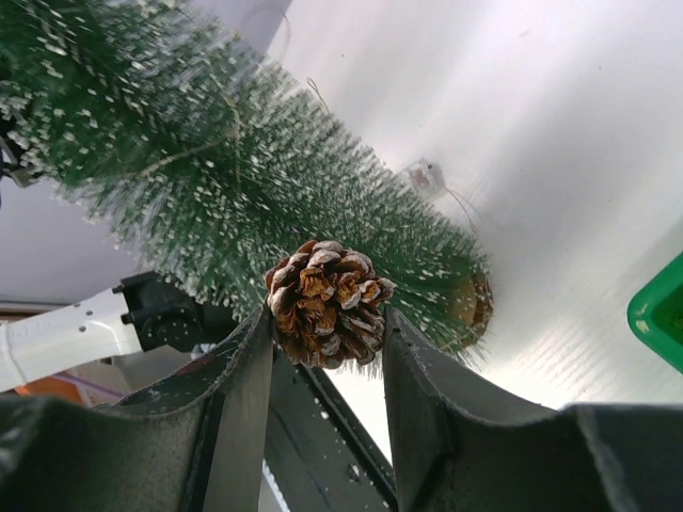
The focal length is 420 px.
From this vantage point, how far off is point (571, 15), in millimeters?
Approximately 340 mm.
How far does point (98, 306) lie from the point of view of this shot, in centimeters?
Approximately 45.0 cm.
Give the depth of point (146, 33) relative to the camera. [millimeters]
Approximately 145 mm.
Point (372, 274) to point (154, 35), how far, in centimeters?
Approximately 11.4 cm.
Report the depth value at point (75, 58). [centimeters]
Approximately 13.8 cm.
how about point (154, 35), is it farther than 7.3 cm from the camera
Yes.
